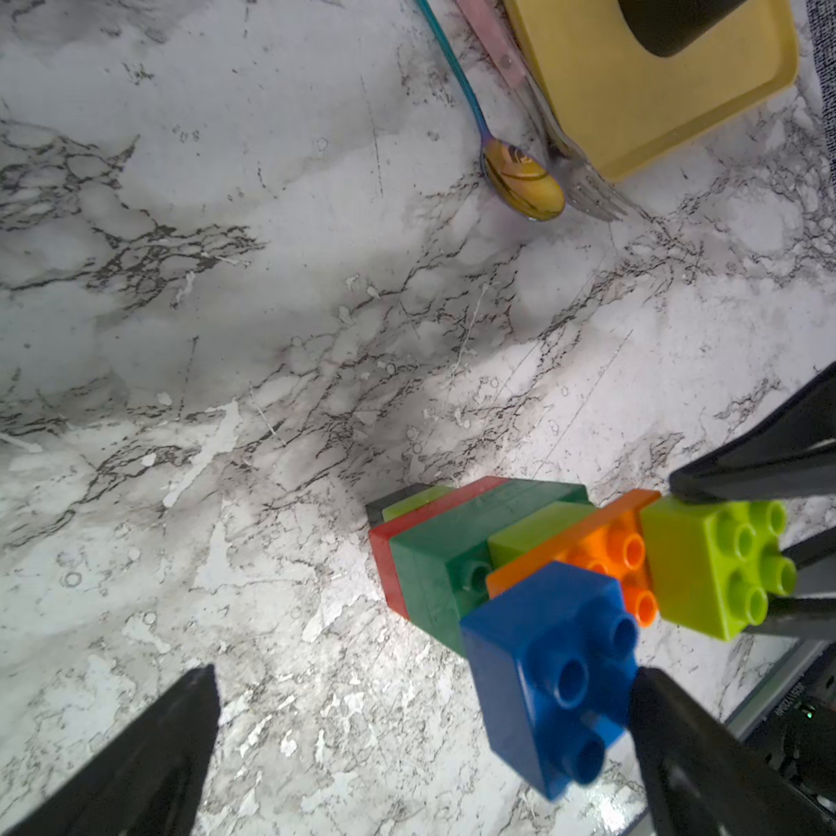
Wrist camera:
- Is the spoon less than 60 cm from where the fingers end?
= Yes
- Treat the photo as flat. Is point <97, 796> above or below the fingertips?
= Below
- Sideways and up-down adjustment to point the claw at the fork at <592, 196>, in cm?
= 10.7 right, then 7.7 up
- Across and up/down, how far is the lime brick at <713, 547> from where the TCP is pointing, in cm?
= 7.3 right, then 1.2 up
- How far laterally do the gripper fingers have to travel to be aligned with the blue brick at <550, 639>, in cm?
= 2.4 right
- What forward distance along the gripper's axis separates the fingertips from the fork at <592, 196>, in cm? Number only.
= 24.8
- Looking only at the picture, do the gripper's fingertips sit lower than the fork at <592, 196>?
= Yes
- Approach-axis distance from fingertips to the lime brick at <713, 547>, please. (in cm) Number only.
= 2.8
